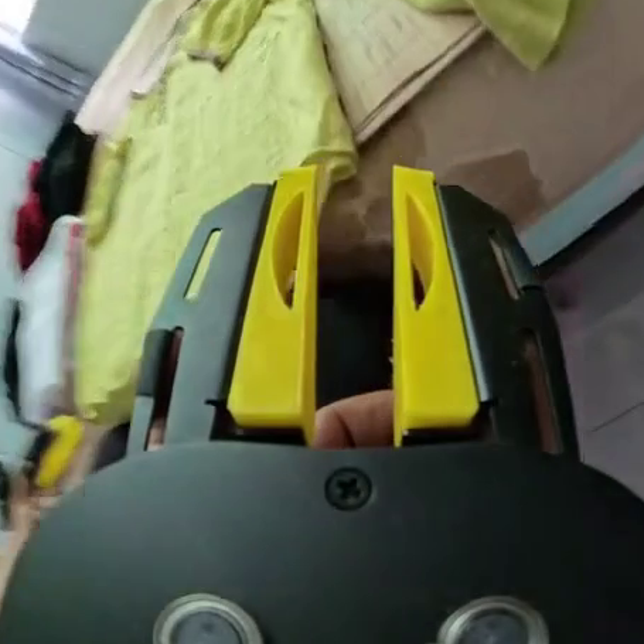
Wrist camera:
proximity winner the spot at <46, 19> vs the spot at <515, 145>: the spot at <515, 145>
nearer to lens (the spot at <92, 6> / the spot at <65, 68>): the spot at <92, 6>
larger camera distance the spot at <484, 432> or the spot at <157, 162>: the spot at <157, 162>
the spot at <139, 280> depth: 59.1 centimetres
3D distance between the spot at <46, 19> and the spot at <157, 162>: 295.9 centimetres
